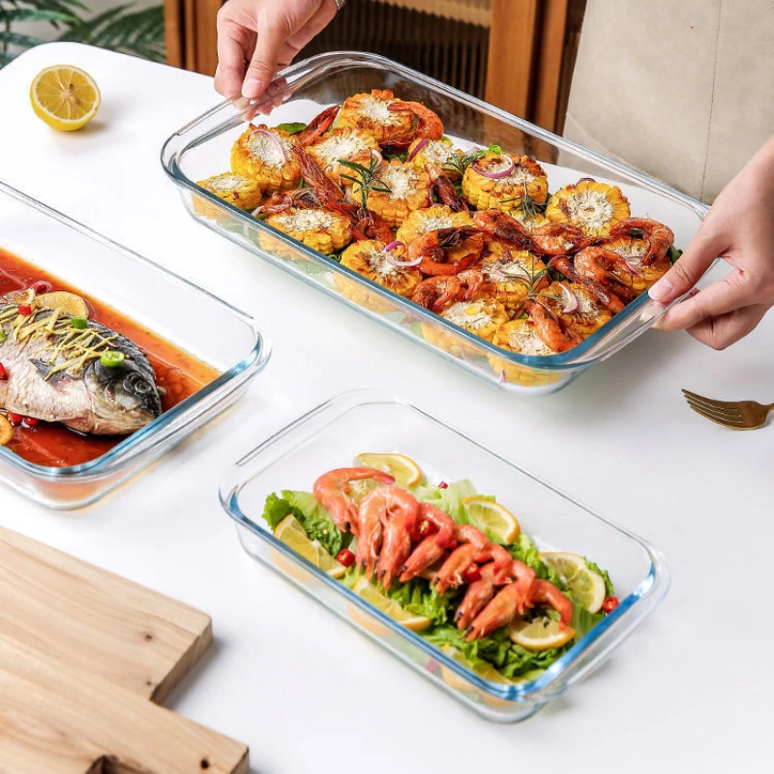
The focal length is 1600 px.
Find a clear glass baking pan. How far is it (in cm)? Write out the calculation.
Location: (467, 133)
Endpoints: (189, 126), (661, 308)
Span in pixels = √((661 - 189)² + (308 - 126)²) = 506 px
True span ≈ 38.1 cm
Distance from the camera = focal length × true span / span in pixels = 1600 × 38.1 / 506 = 120.5 cm
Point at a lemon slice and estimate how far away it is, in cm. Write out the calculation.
Location: (389, 606)
Endpoints: (355, 583), (426, 628)
Span in pixels = √((426 - 355)² + (628 - 583)²) = 84 px
True span ≈ 4.7 cm
Distance from the camera = focal length × true span / span in pixels = 1600 × 4.7 / 84 = 89.5 cm
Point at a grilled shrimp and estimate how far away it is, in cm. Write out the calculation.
Location: (386, 531)
Endpoints: (384, 587), (393, 486)
Span in pixels = √((393 - 384)² + (587 - 486)²) = 101 px
True span ≈ 5.9 cm
Distance from the camera = focal length × true span / span in pixels = 1600 × 5.9 / 101 = 93.5 cm
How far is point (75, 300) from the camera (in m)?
1.125
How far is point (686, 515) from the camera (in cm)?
101.3
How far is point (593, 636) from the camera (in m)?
0.881
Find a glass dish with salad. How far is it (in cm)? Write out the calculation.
Location: (441, 550)
Endpoints: (248, 457), (619, 639)
Span in pixels = √((619 - 248)² + (639 - 457)²) = 413 px
True span ≈ 24.0 cm
Distance from the camera = focal length × true span / span in pixels = 1600 × 24.0 / 413 = 93.0 cm
